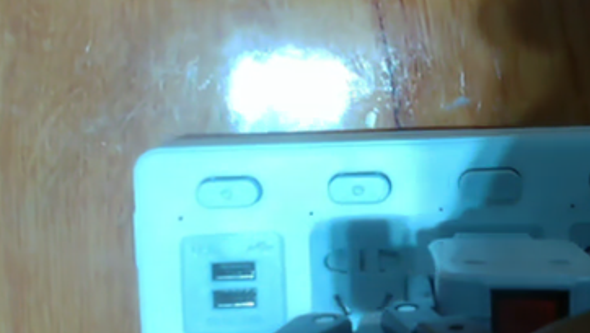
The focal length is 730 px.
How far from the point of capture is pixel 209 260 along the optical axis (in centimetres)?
24.5

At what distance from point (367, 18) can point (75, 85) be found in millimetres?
108

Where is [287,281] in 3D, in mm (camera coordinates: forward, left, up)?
(244, 2, -37)

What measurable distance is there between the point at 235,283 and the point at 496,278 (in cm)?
10.3

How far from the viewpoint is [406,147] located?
234mm

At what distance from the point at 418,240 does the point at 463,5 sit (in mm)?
86

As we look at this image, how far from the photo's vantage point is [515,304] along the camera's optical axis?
0.16m

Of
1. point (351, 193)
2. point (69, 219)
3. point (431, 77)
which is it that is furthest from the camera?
point (69, 219)

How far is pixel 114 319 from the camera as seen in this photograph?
0.28 m

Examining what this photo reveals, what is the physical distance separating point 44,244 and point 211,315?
7.6 cm

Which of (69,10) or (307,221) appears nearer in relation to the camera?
(307,221)

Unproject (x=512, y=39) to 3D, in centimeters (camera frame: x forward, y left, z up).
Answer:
(25.5, -7.8, 4.5)

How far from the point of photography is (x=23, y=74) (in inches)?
10.95

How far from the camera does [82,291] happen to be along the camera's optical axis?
11.23 inches

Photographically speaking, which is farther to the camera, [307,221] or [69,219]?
[69,219]

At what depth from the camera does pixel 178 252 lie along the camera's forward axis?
0.25m

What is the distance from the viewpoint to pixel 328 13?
10.33 inches

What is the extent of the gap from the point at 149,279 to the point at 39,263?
59 millimetres

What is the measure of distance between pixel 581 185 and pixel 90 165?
0.17 metres

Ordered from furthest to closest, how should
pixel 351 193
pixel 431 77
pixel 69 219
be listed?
pixel 69 219
pixel 431 77
pixel 351 193

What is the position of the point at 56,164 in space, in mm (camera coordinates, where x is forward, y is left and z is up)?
(281, 86, 1)

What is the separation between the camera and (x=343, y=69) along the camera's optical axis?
0.26 metres
